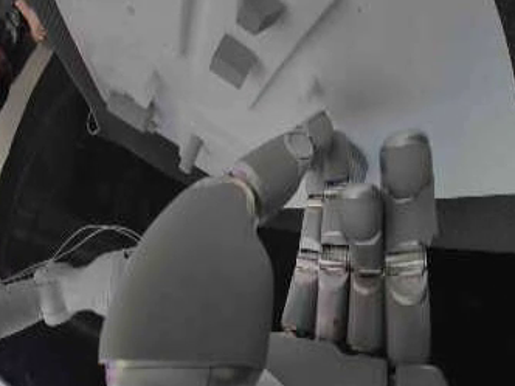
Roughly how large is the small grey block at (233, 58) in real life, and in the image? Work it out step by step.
Physical size ≈ 1.9 cm
Opposite edges: (221, 78), (242, 45)
Size in the image = √((242 − 221)² + (78 − 45)²) = 39 px
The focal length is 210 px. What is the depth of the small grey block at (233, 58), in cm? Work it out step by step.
Depth = focal length × physical size ÷ size in the image = 210 × 1.9 ÷ 39 = 10.2 cm
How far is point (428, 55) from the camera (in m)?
0.07
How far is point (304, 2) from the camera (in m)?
0.07
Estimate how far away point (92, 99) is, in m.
0.33
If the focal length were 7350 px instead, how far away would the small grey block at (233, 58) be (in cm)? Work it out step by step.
Depth = focal length × physical size ÷ size in the image = 7350 × 1.9 ÷ 39 = 358.1 cm
